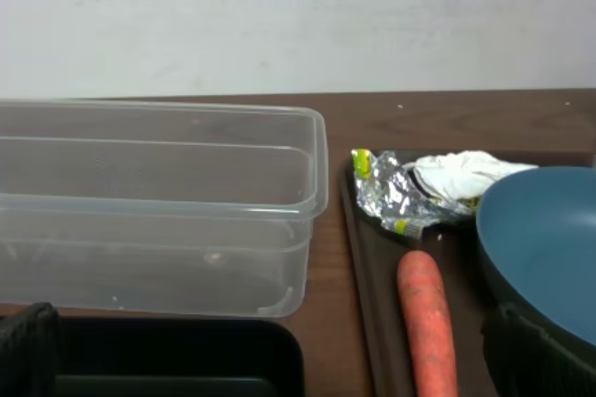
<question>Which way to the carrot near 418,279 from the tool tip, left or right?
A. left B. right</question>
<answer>B</answer>
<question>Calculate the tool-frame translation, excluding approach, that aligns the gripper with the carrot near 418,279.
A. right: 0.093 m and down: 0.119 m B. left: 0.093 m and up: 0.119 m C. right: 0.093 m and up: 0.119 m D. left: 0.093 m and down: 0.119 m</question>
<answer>A</answer>
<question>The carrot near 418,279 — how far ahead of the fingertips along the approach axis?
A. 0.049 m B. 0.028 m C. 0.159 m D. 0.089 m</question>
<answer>C</answer>
